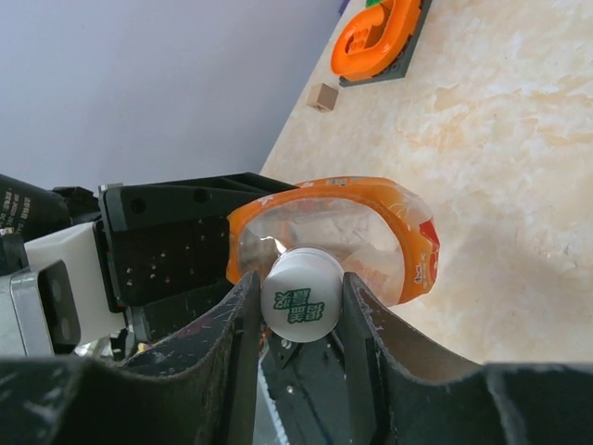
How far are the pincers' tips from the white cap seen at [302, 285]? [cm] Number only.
1.4

